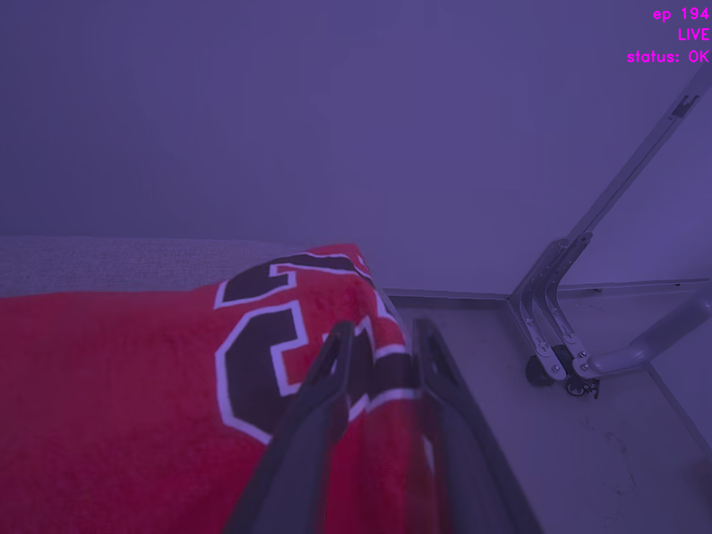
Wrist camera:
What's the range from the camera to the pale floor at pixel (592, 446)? 0.629 m
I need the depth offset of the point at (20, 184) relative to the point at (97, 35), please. 0.088 m
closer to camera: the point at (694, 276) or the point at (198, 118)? the point at (198, 118)
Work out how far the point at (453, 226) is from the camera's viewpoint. 0.647 m
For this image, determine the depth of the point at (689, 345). 0.650 m
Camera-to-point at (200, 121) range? 0.456 m
